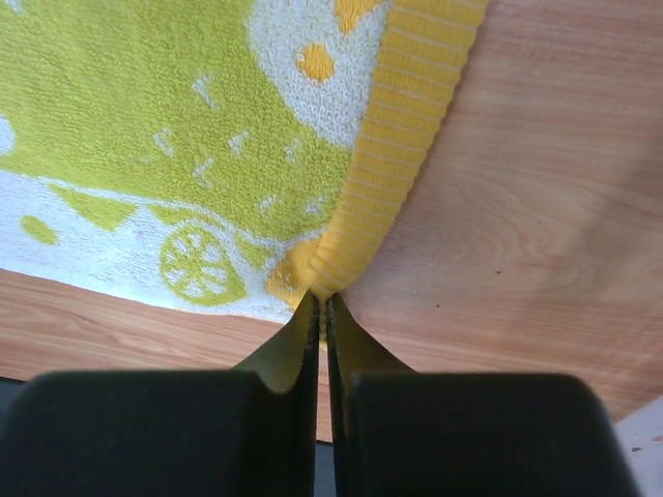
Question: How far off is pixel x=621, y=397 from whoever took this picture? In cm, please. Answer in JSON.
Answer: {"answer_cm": 16.4}

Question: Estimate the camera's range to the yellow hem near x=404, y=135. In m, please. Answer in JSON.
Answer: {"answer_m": 0.101}

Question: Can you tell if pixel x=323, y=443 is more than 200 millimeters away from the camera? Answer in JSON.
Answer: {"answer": false}

